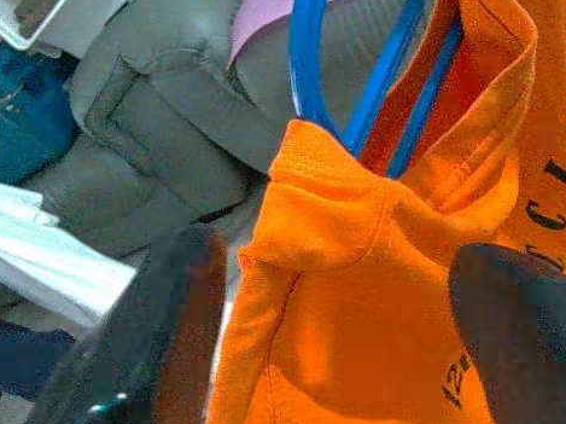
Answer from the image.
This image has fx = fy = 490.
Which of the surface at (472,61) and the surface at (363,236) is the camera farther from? The surface at (472,61)
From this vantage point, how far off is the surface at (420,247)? 132mm
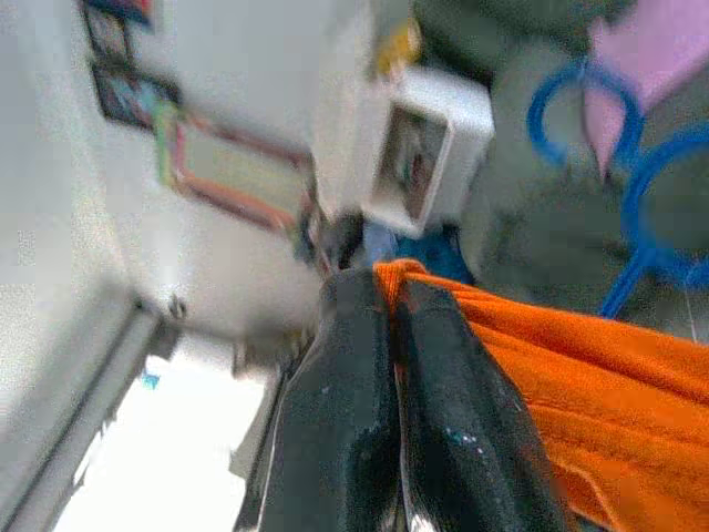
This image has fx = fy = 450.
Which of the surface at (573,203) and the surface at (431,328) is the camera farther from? The surface at (573,203)
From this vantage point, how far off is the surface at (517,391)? 67mm
